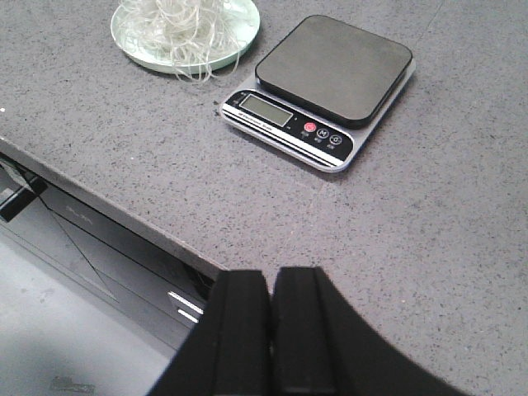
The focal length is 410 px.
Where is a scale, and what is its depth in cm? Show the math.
Pixel: (319, 92)
Edges: (270, 52), (374, 125)
Size in pixels = sqrt((374 - 270)^2 + (125 - 52)^2) = 127 px
True size ≈ 14.0 cm
Depth = focal length * true size / size in pixels = 410 * 14.0 / 127 = 45.2 cm
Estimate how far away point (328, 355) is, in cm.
7.8
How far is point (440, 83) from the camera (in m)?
0.483
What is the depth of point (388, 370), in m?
0.069
